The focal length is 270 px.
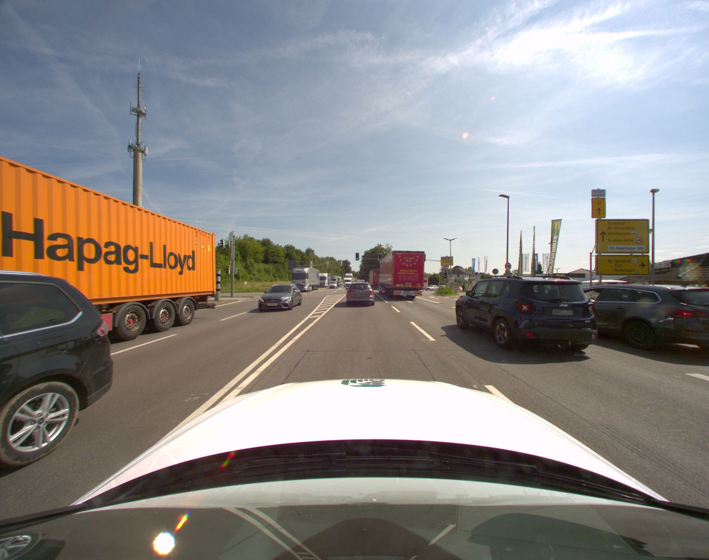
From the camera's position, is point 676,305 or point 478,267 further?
point 478,267

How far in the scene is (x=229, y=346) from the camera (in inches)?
261

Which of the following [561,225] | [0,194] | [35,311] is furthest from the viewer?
[561,225]

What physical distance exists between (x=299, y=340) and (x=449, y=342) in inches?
148

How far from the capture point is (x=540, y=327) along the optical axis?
5.07 meters

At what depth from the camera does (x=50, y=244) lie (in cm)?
562

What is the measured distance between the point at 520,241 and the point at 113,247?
4134 cm

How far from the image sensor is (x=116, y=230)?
288 inches

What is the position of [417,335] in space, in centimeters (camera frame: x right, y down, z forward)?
(159, 155, 723)

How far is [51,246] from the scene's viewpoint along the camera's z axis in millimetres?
5666

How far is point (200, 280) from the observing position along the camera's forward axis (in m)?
11.6

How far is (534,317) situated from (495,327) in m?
1.28

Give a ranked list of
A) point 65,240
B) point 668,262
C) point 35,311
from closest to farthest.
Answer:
point 35,311 < point 65,240 < point 668,262

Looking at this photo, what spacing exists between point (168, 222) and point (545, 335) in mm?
11726

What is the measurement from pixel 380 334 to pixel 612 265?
11.4 m

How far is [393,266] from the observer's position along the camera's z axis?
20.8m

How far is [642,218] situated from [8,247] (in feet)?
60.1

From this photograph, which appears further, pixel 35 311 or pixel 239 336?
pixel 239 336

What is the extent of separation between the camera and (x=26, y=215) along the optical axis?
5.22 meters

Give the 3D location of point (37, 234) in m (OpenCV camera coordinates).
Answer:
(-6.63, -0.89, 5.47)

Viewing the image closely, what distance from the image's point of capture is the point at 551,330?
492 cm

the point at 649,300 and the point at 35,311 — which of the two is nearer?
the point at 35,311

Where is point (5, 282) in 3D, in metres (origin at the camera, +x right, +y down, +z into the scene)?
(-3.16, 0.04, 2.37)
